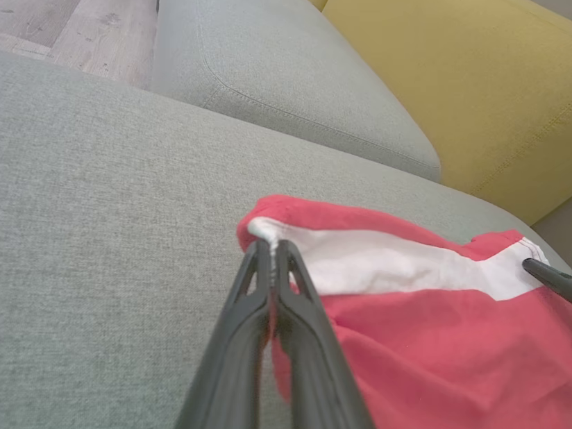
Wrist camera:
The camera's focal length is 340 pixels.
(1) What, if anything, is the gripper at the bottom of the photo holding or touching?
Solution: The gripper is holding the edge of a red and white piece of fabric.
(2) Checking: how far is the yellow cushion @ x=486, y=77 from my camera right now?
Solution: 29.6 inches.
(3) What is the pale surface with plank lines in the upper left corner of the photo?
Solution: It is a floor with a wood-plank appearance.
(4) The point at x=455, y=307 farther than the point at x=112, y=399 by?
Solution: 3.0 inches.
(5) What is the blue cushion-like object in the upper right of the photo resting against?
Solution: The cushion-like object in the upper right is yellow, not blue.
